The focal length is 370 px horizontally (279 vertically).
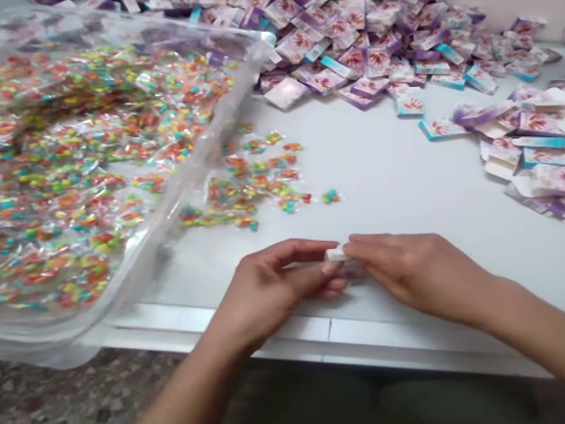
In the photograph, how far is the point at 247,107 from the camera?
20.77 inches

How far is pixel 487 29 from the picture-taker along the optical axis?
0.615 meters

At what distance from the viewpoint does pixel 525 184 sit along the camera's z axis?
1.427ft

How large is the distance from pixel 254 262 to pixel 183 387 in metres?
0.108

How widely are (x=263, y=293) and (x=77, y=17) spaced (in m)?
0.609

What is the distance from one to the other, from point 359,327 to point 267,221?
167 millimetres

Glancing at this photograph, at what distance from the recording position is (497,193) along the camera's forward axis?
448mm

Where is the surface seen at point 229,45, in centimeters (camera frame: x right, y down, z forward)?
(-8.5, -32.6, 52.2)

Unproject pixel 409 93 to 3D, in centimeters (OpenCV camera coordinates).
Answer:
(18.9, -23.0, 50.5)

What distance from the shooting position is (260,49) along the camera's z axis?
49.4 cm

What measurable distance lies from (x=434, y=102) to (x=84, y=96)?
48.1 centimetres

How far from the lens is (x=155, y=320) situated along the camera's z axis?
416 millimetres

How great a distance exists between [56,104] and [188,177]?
20.2 cm

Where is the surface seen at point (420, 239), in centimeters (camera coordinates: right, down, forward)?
(11.2, 3.0, 30.6)

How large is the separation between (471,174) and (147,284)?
15.94 inches

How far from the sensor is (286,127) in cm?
52.0

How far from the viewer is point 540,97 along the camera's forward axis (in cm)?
47.1

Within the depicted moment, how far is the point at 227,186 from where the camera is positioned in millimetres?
467
